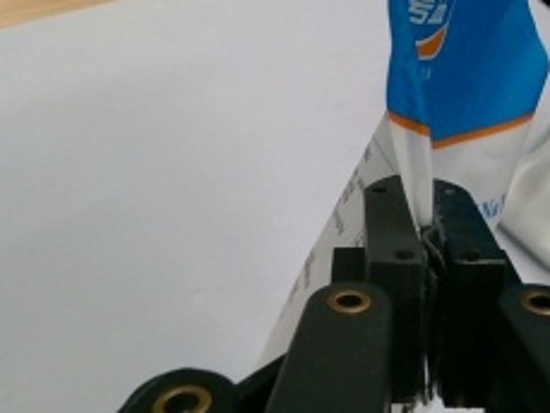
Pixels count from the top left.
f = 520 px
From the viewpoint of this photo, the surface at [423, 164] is 10.4 cm away.
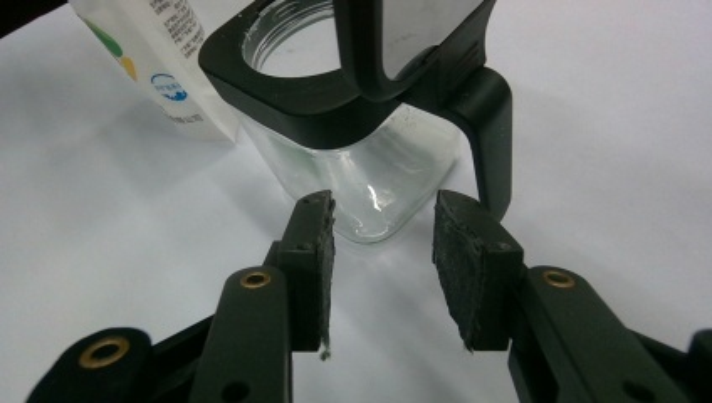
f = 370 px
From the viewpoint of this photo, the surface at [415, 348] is 13.4 cm away.
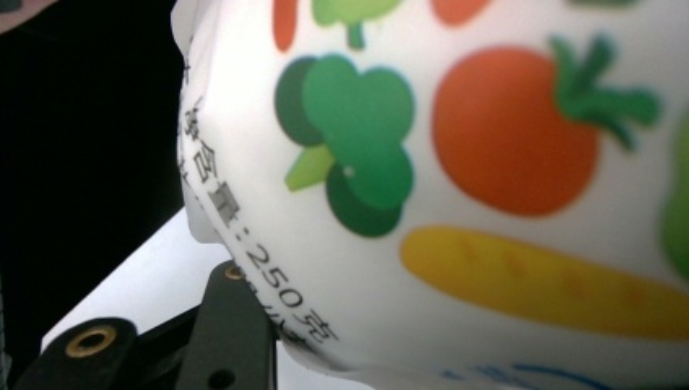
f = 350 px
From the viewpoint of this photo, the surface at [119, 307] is 29.8 cm away.
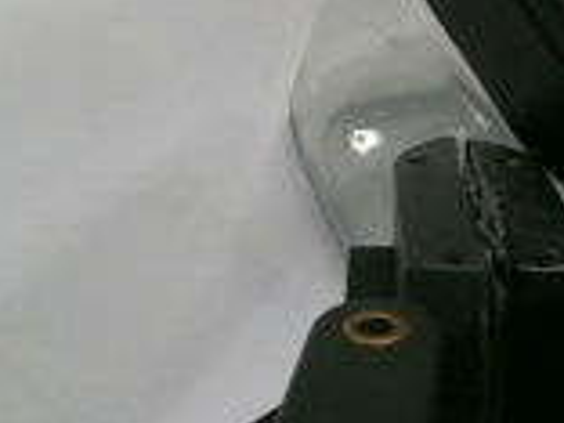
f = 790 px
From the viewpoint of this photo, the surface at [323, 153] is 16.0 cm away.
